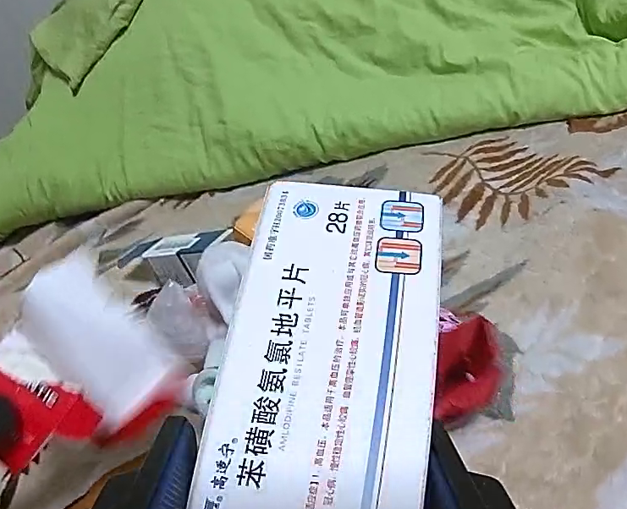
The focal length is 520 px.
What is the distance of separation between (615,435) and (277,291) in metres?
0.161

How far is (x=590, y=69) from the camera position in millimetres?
431

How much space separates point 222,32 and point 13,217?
381mm

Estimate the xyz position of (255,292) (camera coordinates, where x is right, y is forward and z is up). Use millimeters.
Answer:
(-14, 123, -9)

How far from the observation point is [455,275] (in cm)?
31.2

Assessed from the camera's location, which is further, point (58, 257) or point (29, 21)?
point (29, 21)

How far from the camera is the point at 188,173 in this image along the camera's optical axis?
561 mm

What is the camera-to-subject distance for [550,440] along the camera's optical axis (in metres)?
0.194

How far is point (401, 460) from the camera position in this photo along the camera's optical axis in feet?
0.316

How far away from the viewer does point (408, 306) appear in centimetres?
11.6

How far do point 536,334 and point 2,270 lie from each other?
0.639 metres

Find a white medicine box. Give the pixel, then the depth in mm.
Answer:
(327, 386), 107 mm

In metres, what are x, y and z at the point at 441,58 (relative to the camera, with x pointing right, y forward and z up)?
(0.133, 0.505, 0.205)

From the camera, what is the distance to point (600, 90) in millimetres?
424

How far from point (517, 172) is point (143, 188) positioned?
1.331 ft

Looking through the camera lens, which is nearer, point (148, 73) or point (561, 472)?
point (561, 472)

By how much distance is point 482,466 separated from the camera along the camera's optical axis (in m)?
0.196
